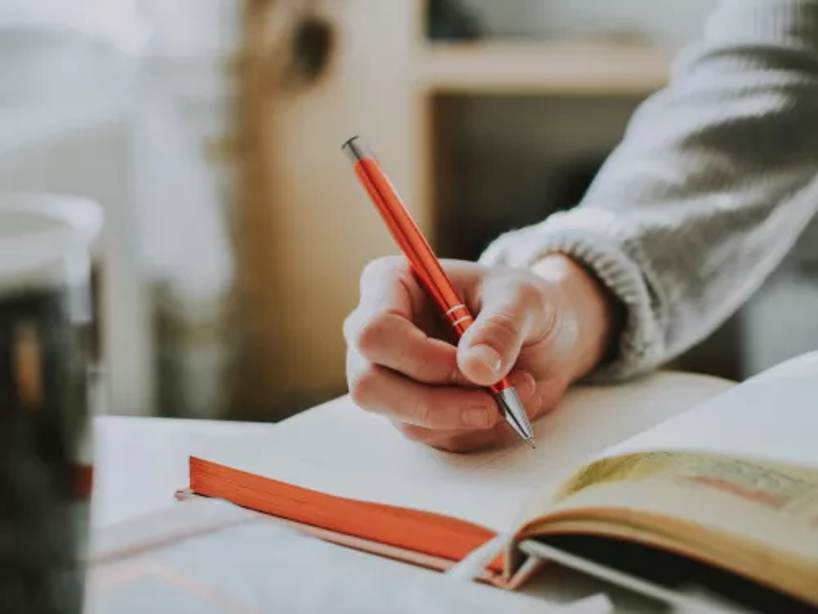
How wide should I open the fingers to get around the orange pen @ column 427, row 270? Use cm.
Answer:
It's about 0.9 cm across.
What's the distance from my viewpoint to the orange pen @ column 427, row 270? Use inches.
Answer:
It's roughly 25.4 in from the lens.
